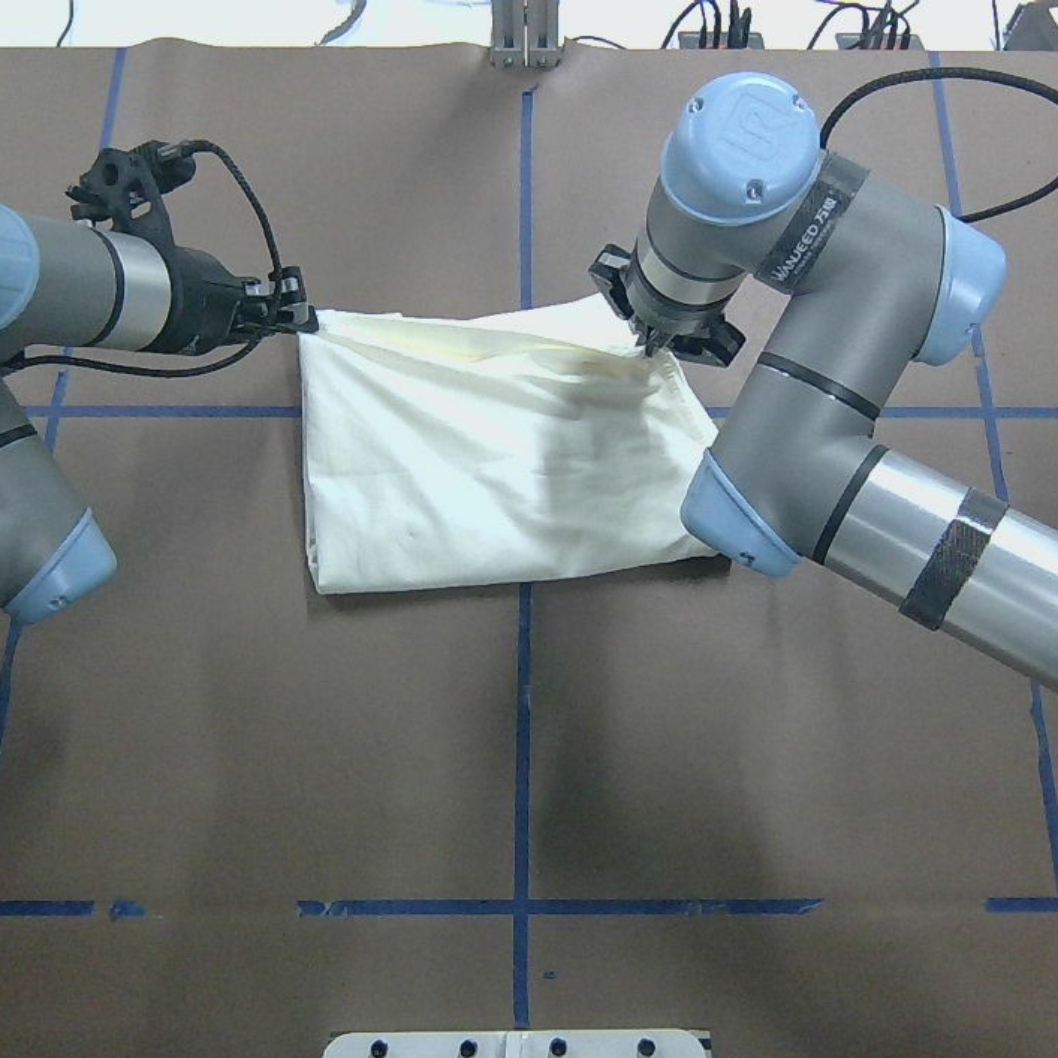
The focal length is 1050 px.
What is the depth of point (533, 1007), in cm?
73.2
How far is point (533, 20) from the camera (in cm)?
97.9
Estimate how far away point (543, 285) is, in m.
0.940
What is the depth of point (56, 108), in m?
1.009
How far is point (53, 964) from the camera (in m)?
0.738
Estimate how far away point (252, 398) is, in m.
0.898
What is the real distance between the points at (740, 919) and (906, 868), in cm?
12.8
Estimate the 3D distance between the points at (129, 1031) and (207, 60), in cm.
86.6
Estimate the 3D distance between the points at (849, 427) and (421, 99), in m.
0.649
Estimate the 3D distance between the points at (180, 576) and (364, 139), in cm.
45.4
